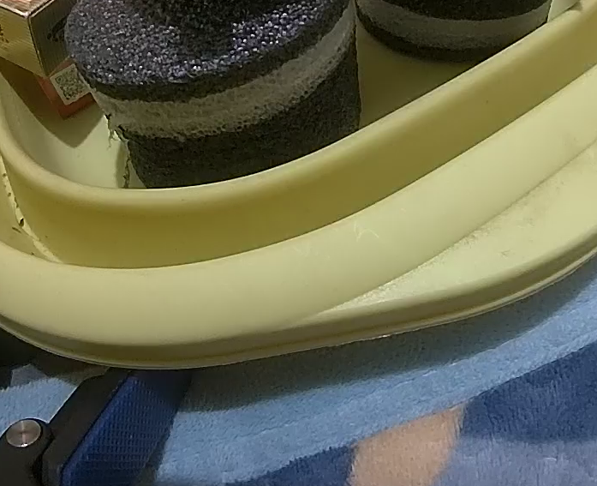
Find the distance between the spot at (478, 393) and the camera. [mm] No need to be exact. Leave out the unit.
97
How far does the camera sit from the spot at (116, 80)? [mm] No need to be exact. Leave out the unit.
82
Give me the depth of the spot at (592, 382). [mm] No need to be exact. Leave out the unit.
94
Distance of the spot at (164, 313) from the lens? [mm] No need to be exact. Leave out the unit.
70
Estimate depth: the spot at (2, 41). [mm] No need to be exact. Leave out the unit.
110
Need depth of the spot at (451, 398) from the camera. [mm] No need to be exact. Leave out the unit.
97
